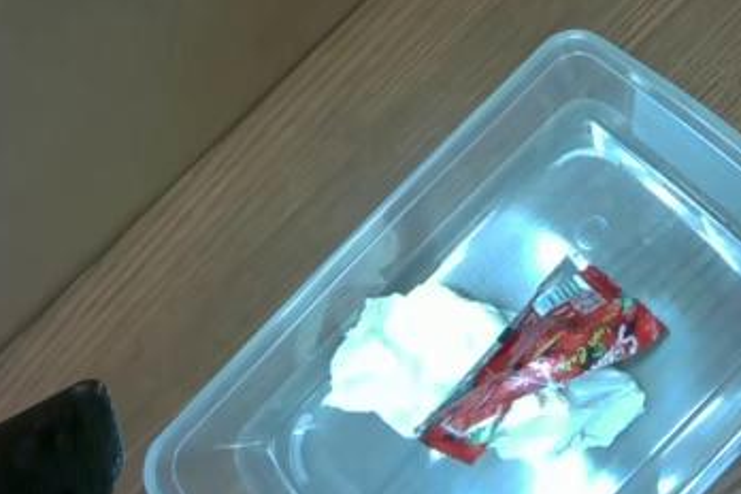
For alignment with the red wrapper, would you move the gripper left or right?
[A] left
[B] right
B
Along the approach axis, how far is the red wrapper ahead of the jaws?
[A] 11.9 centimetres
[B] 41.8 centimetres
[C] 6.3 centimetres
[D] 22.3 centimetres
D
